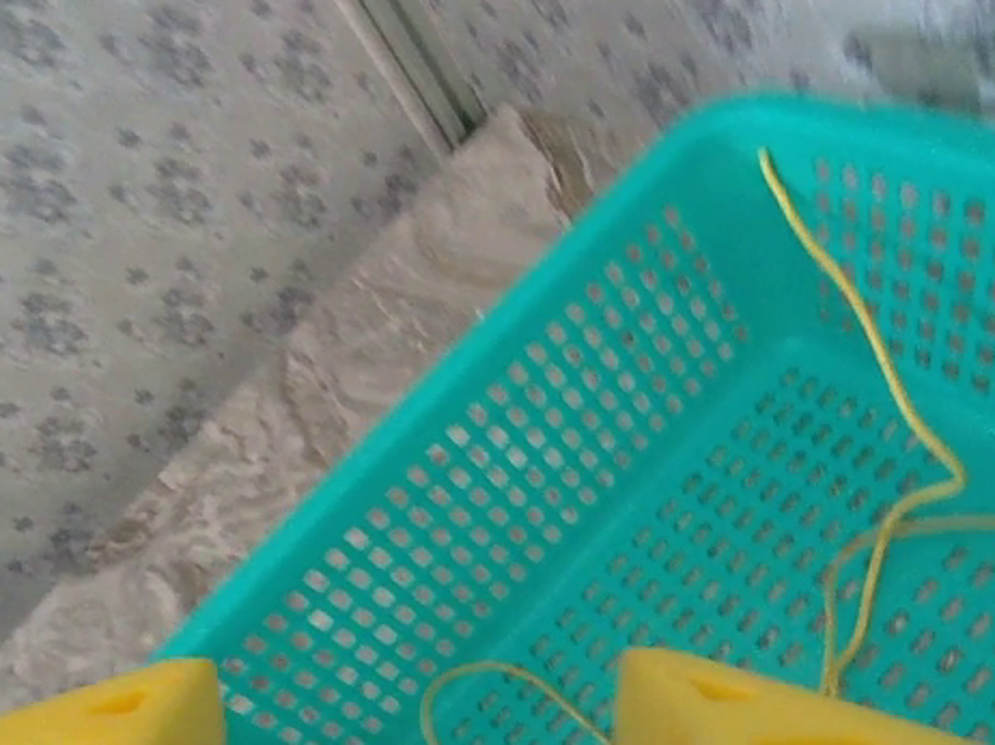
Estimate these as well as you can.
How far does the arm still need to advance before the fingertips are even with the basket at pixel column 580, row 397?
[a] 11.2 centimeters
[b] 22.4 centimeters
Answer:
[b] 22.4 centimeters
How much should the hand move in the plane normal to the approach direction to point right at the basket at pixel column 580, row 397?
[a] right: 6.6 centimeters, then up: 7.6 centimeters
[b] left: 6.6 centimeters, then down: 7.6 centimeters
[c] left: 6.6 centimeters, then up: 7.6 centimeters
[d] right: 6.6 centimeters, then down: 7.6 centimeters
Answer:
[d] right: 6.6 centimeters, then down: 7.6 centimeters
